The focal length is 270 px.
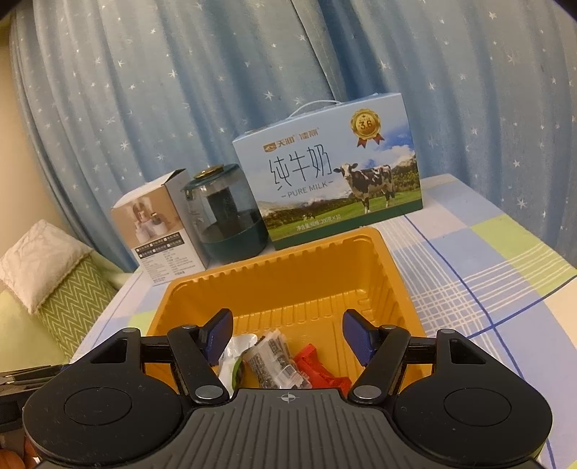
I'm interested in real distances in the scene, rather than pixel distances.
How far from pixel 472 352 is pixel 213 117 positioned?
2.466ft

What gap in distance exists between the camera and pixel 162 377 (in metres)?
0.221

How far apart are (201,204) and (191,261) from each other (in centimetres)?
12.4

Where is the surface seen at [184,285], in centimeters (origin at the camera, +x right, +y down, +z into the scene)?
(-13.4, 4.8, 33.4)

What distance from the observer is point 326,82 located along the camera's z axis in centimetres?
48.0

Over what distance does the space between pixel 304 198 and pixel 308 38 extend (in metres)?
0.352

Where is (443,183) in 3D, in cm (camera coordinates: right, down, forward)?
(32.6, -13.7, 48.7)

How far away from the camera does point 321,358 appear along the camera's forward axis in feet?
0.838

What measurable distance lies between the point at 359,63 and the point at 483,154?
14.35 inches

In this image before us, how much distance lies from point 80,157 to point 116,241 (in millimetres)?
457

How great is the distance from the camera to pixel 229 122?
66.1 cm

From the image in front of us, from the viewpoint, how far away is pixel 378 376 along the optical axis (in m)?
0.063

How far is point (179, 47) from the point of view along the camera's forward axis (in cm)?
55.7

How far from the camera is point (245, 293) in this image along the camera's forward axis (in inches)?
12.93

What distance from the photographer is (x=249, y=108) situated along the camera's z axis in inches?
25.74

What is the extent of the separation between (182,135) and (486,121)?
32.35 inches

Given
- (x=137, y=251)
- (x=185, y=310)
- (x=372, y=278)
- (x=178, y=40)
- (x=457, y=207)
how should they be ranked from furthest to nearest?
(x=178, y=40) → (x=137, y=251) → (x=457, y=207) → (x=185, y=310) → (x=372, y=278)

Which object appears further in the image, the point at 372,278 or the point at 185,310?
the point at 185,310

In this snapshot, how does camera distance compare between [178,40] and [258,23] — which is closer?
[258,23]

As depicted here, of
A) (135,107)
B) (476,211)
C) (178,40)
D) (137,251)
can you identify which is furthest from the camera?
(135,107)

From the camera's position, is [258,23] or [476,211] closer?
[476,211]

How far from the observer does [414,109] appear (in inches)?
19.61

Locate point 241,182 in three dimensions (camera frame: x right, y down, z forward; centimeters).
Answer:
(-7.5, -10.9, 43.3)
